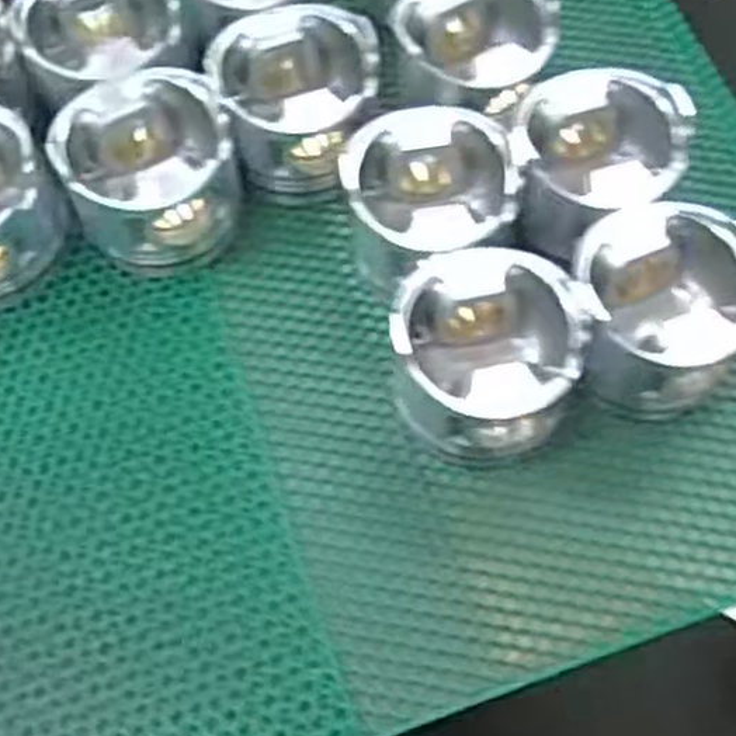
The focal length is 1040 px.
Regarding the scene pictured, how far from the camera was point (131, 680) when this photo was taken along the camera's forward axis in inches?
24.26

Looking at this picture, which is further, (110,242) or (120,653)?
(110,242)

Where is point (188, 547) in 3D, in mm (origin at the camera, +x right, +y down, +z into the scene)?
(-110, 110, 647)

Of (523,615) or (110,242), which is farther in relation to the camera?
(110,242)

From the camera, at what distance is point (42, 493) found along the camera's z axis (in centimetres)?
66.6

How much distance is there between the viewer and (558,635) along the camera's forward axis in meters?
0.631

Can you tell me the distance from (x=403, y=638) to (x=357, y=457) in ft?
0.387

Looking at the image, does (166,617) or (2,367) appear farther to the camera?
(2,367)

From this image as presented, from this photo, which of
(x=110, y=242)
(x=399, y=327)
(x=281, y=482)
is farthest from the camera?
(x=110, y=242)

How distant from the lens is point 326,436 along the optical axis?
2.226ft

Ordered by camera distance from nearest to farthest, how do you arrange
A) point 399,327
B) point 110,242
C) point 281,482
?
point 399,327 → point 281,482 → point 110,242

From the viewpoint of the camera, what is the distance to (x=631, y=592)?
64.2 centimetres

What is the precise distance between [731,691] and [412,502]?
0.679 meters

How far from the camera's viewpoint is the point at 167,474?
665mm

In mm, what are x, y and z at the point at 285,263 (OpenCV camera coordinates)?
(-58, -74, 736)

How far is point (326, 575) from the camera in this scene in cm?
64.2

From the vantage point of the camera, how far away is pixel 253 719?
0.603 m

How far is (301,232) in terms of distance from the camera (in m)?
0.747

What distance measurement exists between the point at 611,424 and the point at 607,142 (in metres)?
0.198

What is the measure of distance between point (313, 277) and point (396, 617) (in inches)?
9.54

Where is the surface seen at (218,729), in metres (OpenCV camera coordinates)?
(-0.085, 0.206, 0.602)

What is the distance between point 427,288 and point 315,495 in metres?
0.151

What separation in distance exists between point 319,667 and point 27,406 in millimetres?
257
